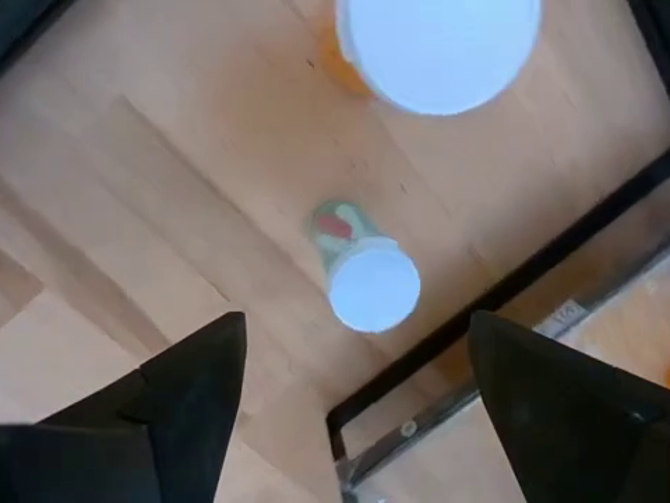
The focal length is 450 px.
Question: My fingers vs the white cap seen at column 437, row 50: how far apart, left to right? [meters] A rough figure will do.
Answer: 0.02 meters right

